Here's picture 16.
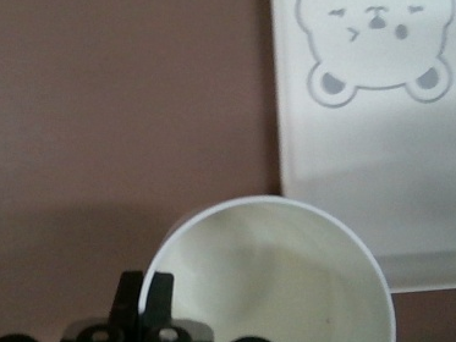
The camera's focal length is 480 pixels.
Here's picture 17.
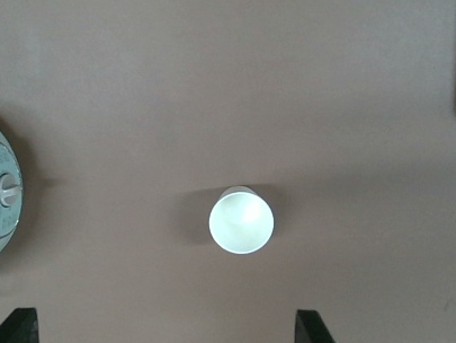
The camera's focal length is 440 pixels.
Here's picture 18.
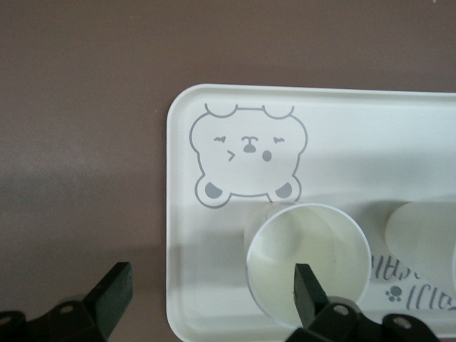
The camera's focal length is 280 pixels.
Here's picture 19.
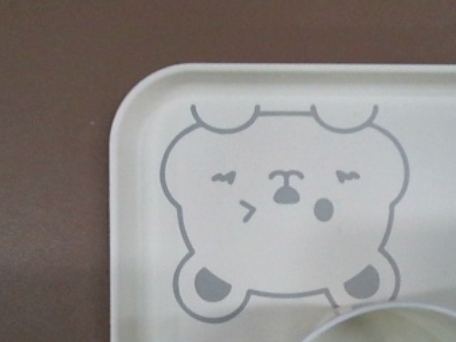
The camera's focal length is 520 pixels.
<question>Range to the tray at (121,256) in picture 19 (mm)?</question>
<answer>211 millimetres.</answer>
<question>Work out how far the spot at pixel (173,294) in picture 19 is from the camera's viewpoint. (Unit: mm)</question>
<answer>212 millimetres.</answer>
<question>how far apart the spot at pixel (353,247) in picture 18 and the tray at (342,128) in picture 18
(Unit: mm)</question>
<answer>107 millimetres.</answer>
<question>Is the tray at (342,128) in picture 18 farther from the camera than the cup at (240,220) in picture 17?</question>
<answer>No.</answer>
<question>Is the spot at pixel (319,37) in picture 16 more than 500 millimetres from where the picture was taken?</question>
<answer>No.</answer>
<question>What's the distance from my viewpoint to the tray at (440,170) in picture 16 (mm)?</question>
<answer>318 millimetres.</answer>
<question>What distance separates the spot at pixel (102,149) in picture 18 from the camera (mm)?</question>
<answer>234 millimetres.</answer>
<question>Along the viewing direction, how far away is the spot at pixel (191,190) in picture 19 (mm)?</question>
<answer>218 millimetres.</answer>
